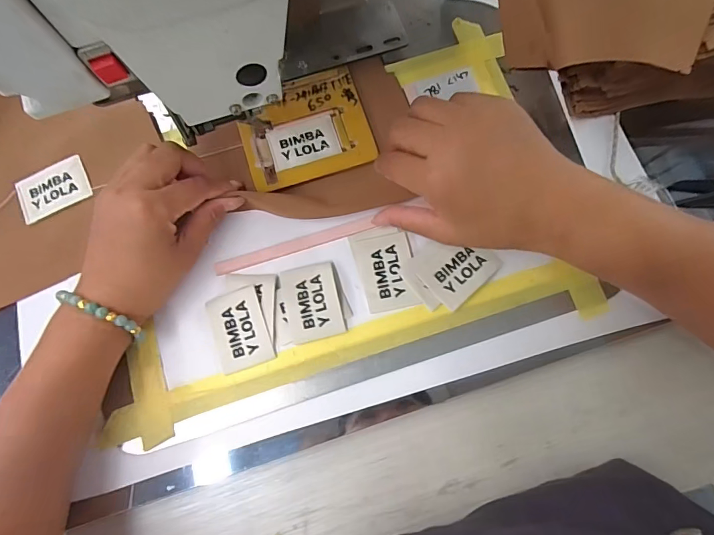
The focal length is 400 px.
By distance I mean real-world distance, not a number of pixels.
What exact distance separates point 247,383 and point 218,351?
3.2cm

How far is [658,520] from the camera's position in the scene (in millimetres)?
187

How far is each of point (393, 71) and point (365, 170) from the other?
102 mm

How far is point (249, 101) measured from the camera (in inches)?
10.17

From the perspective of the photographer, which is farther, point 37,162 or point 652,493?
point 37,162

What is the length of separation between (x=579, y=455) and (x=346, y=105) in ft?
1.080

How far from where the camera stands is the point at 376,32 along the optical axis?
0.347 meters

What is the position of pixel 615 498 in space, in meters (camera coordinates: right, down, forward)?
(0.132, 0.118, 0.206)

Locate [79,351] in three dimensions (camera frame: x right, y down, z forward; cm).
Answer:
(-18.5, 5.6, 26.6)

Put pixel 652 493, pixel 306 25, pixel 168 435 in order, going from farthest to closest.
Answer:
pixel 306 25 → pixel 168 435 → pixel 652 493

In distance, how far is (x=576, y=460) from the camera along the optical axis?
29.5cm

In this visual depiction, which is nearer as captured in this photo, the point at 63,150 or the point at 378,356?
the point at 378,356

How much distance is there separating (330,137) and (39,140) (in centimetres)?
26.2

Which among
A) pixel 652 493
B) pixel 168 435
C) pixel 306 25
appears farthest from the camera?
pixel 306 25

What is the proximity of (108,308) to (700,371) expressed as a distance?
1.429 ft

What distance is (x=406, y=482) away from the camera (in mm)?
295

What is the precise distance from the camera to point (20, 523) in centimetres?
22.5

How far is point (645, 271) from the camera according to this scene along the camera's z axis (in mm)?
241

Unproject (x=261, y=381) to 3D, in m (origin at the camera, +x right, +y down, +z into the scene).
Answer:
(-0.071, 0.085, 0.297)

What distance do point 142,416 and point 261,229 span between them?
16.3cm

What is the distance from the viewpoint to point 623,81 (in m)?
0.311

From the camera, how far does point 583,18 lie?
0.998ft

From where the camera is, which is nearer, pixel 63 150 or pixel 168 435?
pixel 168 435
